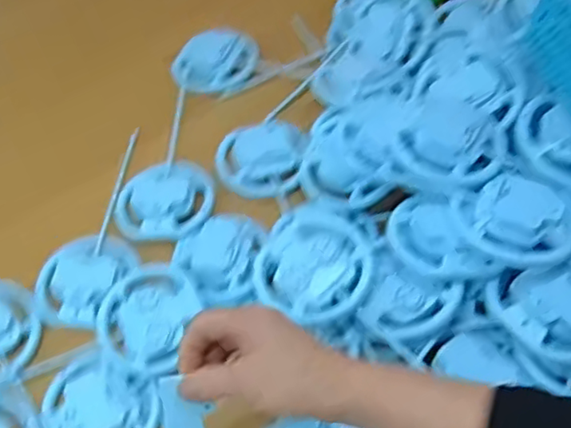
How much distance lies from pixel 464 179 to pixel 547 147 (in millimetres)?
91

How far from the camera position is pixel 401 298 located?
0.556 metres

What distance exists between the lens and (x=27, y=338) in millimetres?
579

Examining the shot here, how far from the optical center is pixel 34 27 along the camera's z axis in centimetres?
87.9

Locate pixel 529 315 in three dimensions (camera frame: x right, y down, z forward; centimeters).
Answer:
(19.4, 8.1, 52.0)

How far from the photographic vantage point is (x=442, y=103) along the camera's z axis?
0.624 metres

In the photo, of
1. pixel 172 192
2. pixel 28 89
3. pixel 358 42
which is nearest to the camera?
pixel 172 192

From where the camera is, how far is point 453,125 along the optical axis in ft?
1.957

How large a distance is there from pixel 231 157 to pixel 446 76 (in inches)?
9.42

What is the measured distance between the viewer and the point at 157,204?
64.2 cm

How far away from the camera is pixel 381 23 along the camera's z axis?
750 millimetres

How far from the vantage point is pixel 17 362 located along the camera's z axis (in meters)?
0.561

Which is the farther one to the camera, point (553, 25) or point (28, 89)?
point (28, 89)

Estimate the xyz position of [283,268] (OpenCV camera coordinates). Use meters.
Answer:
(-0.002, 0.050, 0.569)

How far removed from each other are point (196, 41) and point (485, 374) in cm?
51.5

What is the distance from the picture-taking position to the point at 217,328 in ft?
1.367

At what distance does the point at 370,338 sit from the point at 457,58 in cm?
30.5

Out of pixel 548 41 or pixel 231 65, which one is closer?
pixel 548 41

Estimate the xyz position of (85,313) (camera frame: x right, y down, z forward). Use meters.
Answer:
(-0.192, 0.096, 0.584)

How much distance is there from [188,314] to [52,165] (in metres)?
0.396

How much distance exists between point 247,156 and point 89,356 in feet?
0.874

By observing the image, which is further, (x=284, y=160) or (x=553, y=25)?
(x=284, y=160)

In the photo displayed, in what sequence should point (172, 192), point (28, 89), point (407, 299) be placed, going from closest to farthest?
point (407, 299) < point (172, 192) < point (28, 89)
